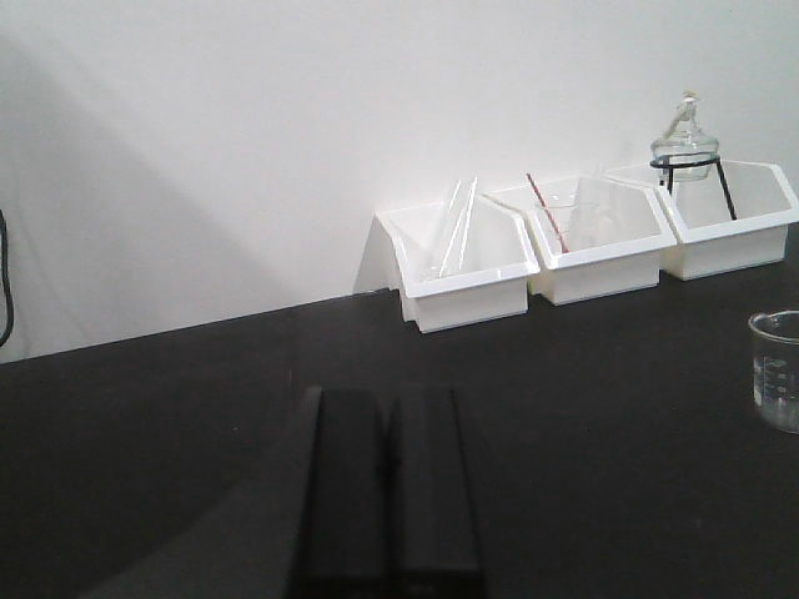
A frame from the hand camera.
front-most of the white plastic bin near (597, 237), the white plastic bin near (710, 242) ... The white plastic bin near (710, 242).
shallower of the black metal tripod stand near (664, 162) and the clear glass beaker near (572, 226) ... The black metal tripod stand.
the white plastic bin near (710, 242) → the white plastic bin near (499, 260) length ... 0.242 m.
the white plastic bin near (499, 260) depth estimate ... 0.779 m.
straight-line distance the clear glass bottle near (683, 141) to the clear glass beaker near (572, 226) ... 0.188 m.
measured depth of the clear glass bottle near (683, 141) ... 0.772 m.
